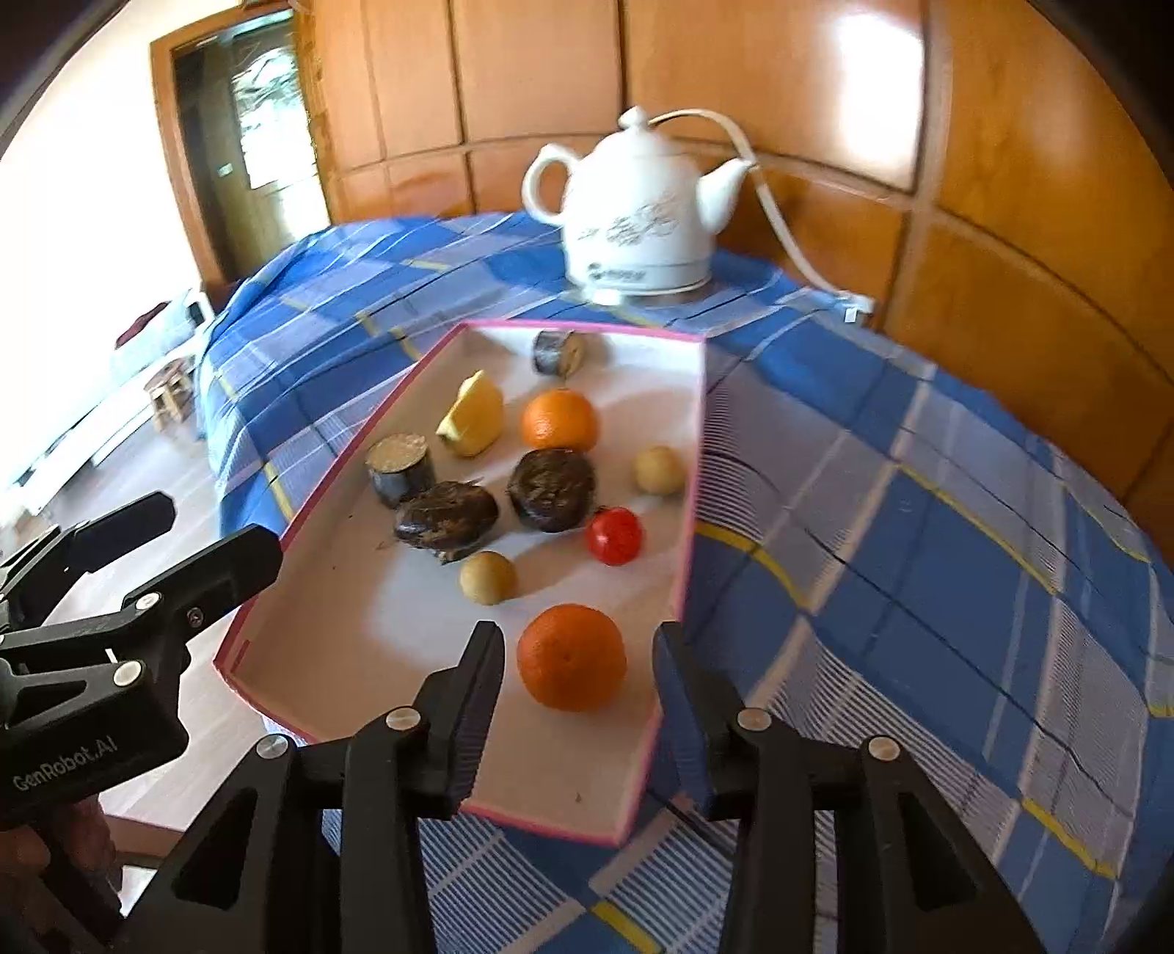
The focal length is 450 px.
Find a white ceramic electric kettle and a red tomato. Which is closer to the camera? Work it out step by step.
White ceramic electric kettle: at (639, 210), depth ≈ 32.1 cm
Red tomato: at (615, 536), depth ≈ 19.3 cm
Comparison: 19.3 < 32.1
Closer to the camera: red tomato
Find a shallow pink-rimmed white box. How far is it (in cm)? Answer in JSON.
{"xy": [688, 468], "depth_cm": 21.8}
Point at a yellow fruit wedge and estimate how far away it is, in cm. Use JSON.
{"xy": [474, 415], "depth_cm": 24.6}
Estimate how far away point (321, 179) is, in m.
1.745
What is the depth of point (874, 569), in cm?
20.2
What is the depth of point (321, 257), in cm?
65.0
